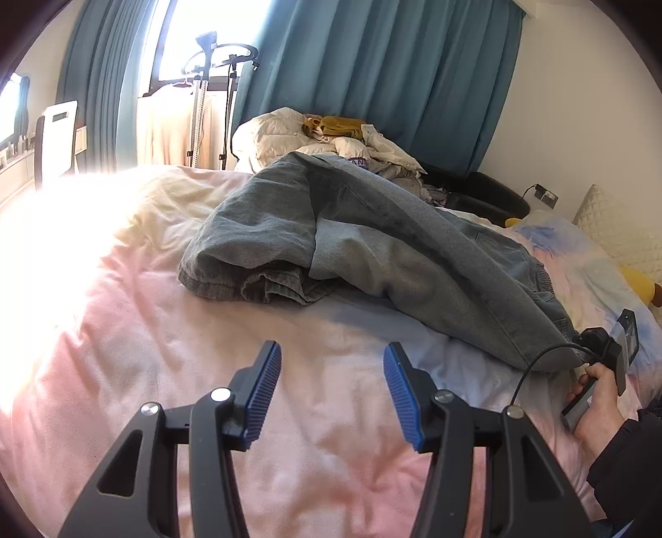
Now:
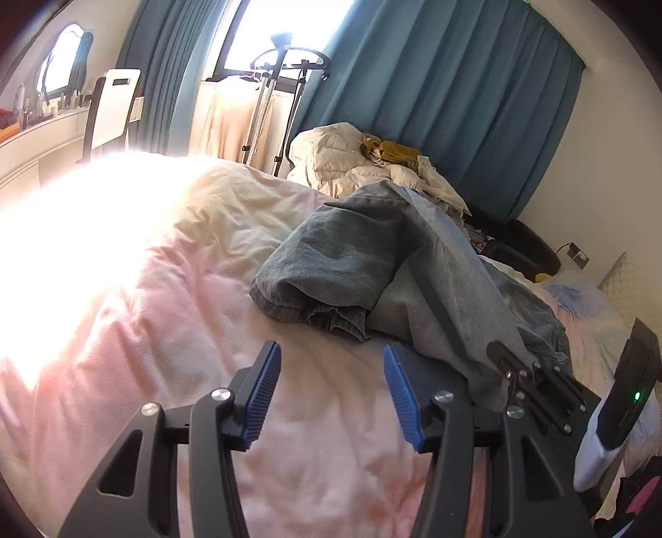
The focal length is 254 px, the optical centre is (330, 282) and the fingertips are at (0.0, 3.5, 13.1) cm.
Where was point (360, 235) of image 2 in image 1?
[279, 204]
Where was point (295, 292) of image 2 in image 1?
[220, 266]
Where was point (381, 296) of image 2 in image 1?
[315, 252]
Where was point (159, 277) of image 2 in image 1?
[97, 284]
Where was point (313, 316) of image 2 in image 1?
[246, 289]
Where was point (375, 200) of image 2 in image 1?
[288, 168]
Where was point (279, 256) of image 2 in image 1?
[199, 234]
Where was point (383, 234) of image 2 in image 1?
[302, 199]
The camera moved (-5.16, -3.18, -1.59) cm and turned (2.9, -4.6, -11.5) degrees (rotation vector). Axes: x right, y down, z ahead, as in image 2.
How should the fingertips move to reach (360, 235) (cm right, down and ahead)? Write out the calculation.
Same point in image 1: (279, 204)
Lens distortion: small
Corrected for the turn = (279, 204) rotated by (-2.9, 4.6, 11.5) degrees = (315, 212)
Shift in x = 315 − 360 = -45 px
Pixels from centre = 315 − 330 = -15 px
Depth = (focal length × move right − pixels from centre × move ahead) / shift = (254 × (-5.16) − (-15) × (-1.59)) / (-45) = (-1310.64 − 23.85) / (-45) = -1334.49 / (-45) = 29.7 cm
Right of the camera ≈ 3.6 cm
Down from the camera ≈ -5.6 cm
From the fingertips = (right, down, depth) − fingertips = (3.6, -5.6, 29.7) − (0.0, 3.5, 13.1) = (3.6, -9.1, 16.6) cm
Between the fingers? no
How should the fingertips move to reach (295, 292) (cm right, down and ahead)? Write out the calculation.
Same point in image 1: (220, 266)
Lens distortion: too large to triangulate
Depth by eye ≈ 27.4 cm
Right of the camera = (x − centre x) × depth / focal length = (295 − 330) × 27.4 / 254 = -3.8 cm
Down from the camera = (y − centre y) × depth / focal length = (292 − 282) × 27.4 / 254 = 1.1 cm
From the fingertips = (right, down, depth) − fingertips = (-3.8, 1.1, 27.4) − (0.0, 3.5, 13.1) = (-3.8, -2.4, 14.3) cm
Between the fingers? no
